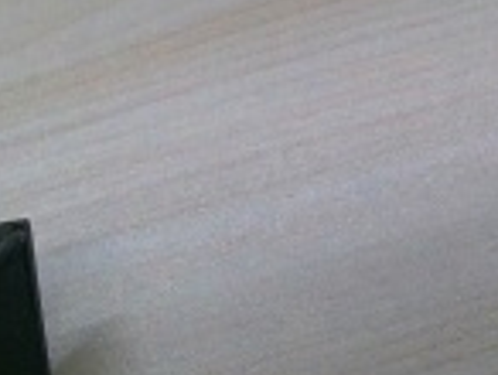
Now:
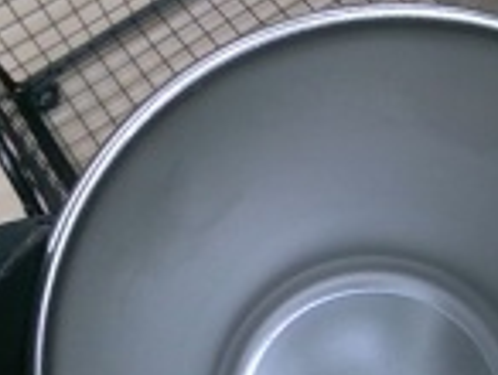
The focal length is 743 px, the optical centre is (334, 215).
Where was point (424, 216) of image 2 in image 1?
out of view
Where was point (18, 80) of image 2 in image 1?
out of view
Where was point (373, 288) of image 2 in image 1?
out of view
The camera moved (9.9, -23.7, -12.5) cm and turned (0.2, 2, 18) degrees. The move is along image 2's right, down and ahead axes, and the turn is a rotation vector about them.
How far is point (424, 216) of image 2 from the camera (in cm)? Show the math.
Match in image 1: out of view, so can't triangulate
Estimated depth: about 11.3 cm
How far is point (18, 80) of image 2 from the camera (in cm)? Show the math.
Match in image 1: out of view, so can't triangulate
Estimated depth: about 38.5 cm
